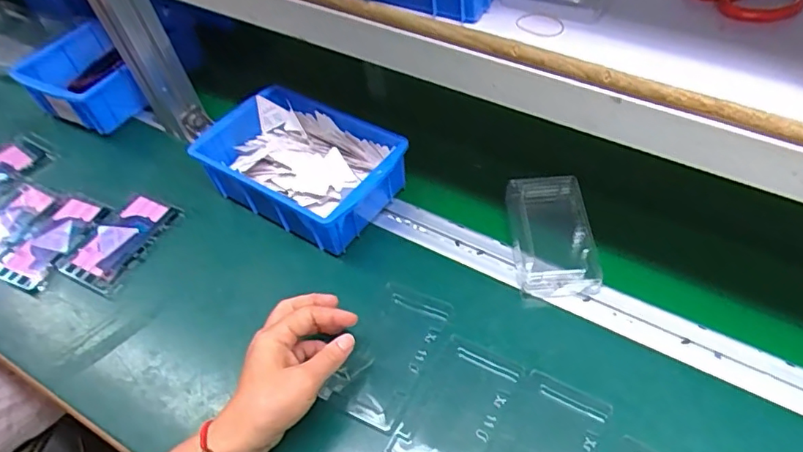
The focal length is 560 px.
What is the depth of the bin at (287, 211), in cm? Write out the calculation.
Edge pixels: (220, 118), (384, 206)
Real size ≈ 20.2 cm
Size in the image = √((384 − 220)² + (206 − 118)²) = 186 px
Depth = focal length × real size / size in the image = 560 × 20.2 / 186 = 60.8 cm
